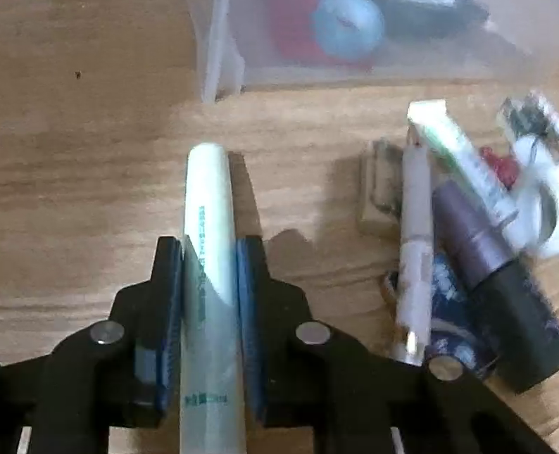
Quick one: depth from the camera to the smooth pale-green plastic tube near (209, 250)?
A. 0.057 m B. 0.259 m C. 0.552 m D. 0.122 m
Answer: D. 0.122 m
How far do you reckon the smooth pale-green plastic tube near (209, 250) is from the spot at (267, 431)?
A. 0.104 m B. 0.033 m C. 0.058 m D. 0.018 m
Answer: C. 0.058 m
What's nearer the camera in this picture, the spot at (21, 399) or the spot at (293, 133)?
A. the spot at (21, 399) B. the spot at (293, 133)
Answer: A. the spot at (21, 399)
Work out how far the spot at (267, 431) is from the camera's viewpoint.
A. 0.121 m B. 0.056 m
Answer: A. 0.121 m
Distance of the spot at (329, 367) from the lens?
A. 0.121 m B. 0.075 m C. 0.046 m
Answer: B. 0.075 m
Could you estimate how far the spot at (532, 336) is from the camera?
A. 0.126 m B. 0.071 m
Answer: A. 0.126 m
